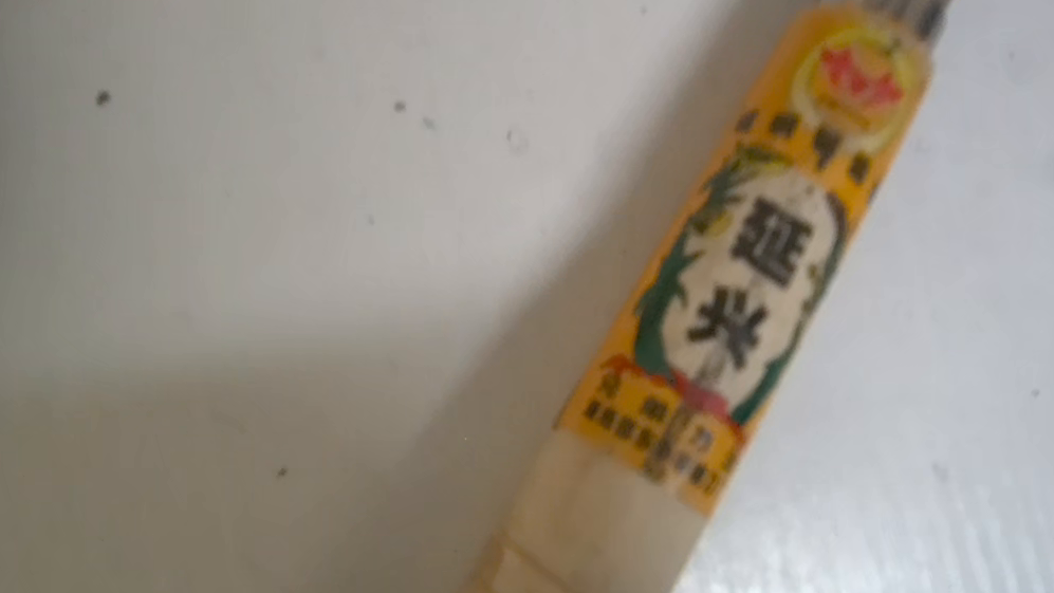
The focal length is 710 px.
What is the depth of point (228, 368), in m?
0.098
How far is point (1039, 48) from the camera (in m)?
0.109
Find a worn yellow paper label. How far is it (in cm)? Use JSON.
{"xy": [671, 396], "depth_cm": 8.9}
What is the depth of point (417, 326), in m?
0.100
